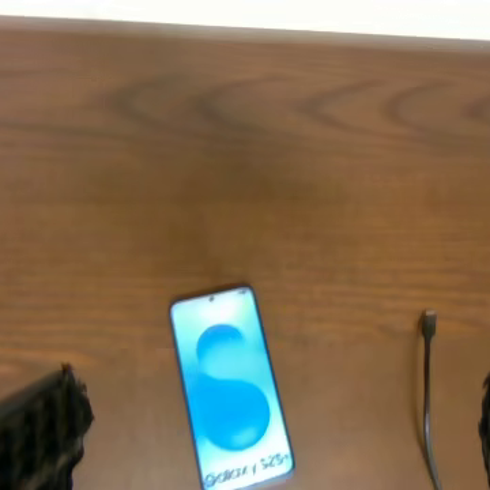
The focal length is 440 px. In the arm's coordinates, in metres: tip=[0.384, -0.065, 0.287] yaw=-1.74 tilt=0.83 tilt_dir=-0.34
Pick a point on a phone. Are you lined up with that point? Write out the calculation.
Phone: at (229, 385)
Going straight down, the gripper lands at: (222, 406)
Gap right in the image ≈ 0.004 m
Gap up in the image ≈ 0.016 m
Image right, in the arm's axes = (cos(yaw), sin(yaw)) = (cos(-1.74), sin(-1.74)) = (-0.168, -0.986)
Image up, in the arm's axes = (-sin(yaw), cos(yaw)) = (0.986, -0.168)
Move = gap right * image right + gap up * image up = 0.004 * (-0.168, -0.986) + 0.016 * (0.986, -0.168) = (0.015, -0.007) m
Target = tip + move = (0.384, -0.065) + (0.015, -0.007) = (0.399, -0.072) m
Length of the move = sqrt(0.015^2 + (-0.007)^2) = 0.017 m
Lined up (within 0.02 m)? 0.017 < 0.02, so yes
